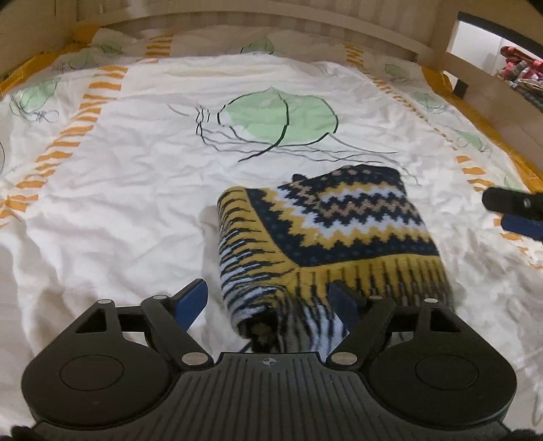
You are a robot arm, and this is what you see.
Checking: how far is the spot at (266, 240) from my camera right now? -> The camera is 21 cm from the spot at (266, 240).
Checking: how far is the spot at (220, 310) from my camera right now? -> The camera is 20 cm from the spot at (220, 310).
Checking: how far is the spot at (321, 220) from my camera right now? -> The camera is 22 cm from the spot at (321, 220).
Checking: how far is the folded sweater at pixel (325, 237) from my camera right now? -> The camera is 21 cm from the folded sweater at pixel (325, 237).
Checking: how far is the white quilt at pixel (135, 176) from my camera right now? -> The camera is 30 cm from the white quilt at pixel (135, 176).
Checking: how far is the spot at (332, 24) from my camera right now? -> The camera is 85 cm from the spot at (332, 24).
